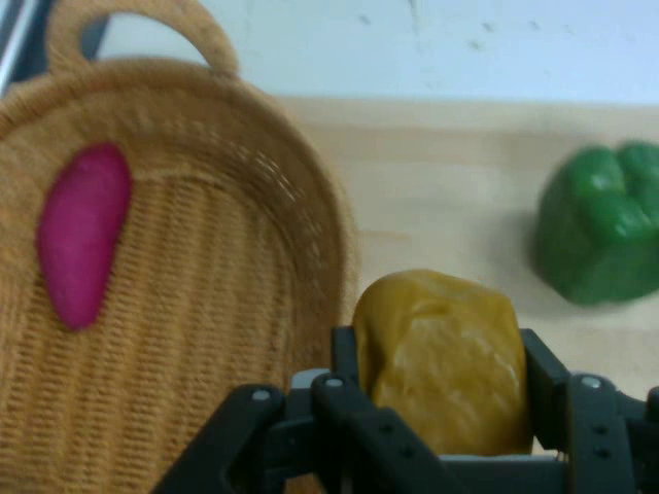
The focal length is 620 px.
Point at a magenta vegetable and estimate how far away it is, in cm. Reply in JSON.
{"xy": [83, 235], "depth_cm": 36.0}
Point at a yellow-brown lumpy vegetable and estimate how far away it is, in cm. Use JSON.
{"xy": [445, 360], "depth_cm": 15.3}
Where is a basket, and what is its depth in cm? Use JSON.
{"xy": [228, 341], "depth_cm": 37.6}
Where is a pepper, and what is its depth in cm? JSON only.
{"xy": [602, 220], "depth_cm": 28.5}
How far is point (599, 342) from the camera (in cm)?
35.3
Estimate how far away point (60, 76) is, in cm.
37.0
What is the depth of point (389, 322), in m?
0.16
